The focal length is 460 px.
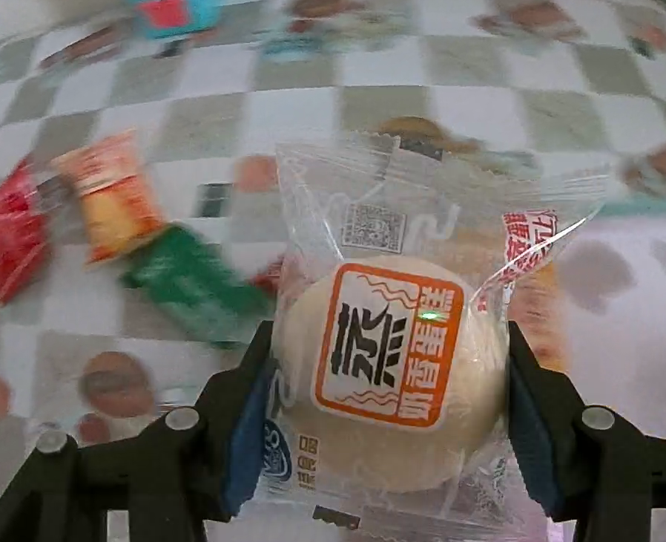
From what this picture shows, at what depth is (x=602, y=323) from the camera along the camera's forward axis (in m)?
0.232

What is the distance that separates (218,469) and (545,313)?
0.171m

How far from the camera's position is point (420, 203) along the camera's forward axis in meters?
0.101

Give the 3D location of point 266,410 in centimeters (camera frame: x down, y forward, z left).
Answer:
(3.1, 9.8, 1.5)

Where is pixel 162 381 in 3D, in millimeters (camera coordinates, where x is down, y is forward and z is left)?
(65, 245, 99)

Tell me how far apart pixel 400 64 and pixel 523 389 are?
0.295 m

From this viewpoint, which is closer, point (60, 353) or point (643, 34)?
point (60, 353)

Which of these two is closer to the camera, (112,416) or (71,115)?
(112,416)

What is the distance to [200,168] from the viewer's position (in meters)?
0.297

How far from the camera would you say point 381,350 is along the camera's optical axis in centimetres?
8.9

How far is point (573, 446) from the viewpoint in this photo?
7.0 cm

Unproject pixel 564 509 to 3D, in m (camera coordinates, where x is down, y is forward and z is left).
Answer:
(0.043, 0.064, -0.038)

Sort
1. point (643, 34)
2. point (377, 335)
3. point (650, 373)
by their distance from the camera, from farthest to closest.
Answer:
point (643, 34), point (650, 373), point (377, 335)

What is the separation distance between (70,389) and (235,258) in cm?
13.8

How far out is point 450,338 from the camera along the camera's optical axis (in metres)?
0.088

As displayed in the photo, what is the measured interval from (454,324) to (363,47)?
306mm

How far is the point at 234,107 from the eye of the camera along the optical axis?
0.315 m

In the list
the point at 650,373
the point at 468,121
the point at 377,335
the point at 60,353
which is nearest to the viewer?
the point at 377,335

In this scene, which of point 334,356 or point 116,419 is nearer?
point 334,356

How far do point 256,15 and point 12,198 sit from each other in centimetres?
25.7

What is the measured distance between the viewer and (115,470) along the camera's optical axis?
0.073 metres

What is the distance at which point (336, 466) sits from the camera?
0.309ft

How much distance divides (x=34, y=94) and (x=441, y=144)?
382mm
